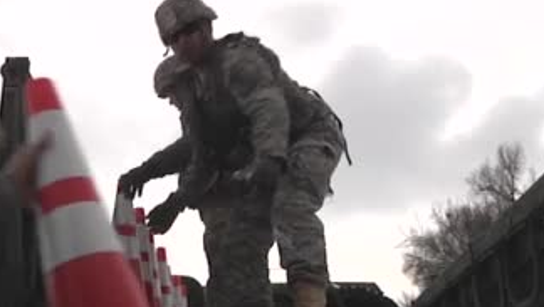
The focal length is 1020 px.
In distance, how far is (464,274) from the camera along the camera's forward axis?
654 cm

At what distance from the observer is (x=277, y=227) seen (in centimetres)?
449

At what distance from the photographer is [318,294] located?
4.31m

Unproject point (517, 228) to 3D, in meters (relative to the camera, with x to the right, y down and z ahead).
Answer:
(1.29, 0.40, 5.36)

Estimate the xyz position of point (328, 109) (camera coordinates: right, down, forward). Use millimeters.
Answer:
(276, -214, 5007)

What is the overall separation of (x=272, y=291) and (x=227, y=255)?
0.36 meters

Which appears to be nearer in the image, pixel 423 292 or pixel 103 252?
pixel 103 252

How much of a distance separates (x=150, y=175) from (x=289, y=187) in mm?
1142

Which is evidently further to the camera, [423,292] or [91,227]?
[423,292]

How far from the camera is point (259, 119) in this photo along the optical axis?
4.51 metres

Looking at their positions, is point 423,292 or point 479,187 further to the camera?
point 479,187

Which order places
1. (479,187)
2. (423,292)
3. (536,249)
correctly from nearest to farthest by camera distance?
1. (536,249)
2. (423,292)
3. (479,187)

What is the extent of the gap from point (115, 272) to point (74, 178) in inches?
7.0

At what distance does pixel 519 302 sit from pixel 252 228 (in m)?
1.54

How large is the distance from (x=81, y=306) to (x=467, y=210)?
34188 mm

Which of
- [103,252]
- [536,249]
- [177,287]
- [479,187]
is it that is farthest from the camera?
[479,187]

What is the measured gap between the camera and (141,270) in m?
5.13

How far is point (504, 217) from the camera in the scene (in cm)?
562

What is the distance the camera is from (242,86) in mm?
4668

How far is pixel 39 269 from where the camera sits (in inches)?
124

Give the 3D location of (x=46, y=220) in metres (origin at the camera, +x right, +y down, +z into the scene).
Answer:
(-0.33, 0.10, 1.50)

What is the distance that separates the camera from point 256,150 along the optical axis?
4528 mm

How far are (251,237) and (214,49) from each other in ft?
3.24
